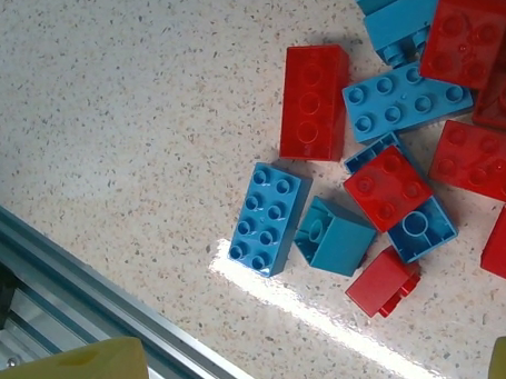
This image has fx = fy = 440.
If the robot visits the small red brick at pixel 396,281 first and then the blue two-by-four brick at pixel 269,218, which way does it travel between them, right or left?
left
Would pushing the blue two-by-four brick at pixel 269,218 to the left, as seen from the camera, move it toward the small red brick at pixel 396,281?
no
